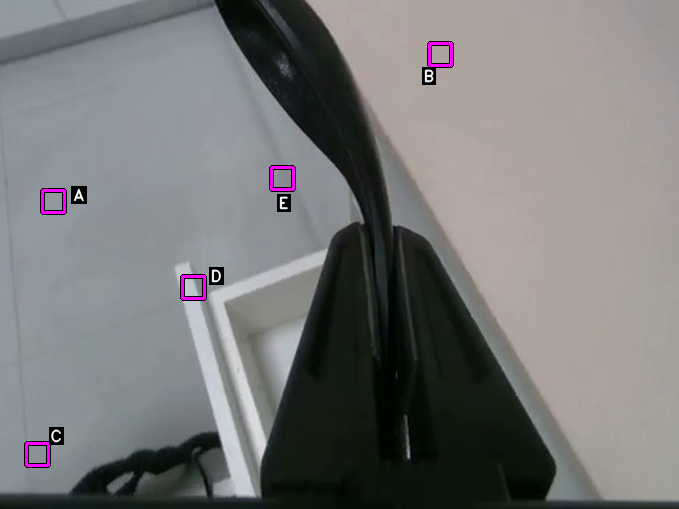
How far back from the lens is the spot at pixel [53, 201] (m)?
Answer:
That's 1.280m.
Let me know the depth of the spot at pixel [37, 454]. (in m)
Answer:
Looks like 1.005m.
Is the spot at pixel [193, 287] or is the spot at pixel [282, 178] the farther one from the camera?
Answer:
The spot at pixel [282, 178] is the more distant one.
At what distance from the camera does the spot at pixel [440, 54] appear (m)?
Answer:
That's 0.338m.
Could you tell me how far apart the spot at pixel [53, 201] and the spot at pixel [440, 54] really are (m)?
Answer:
About 1.285m apart.
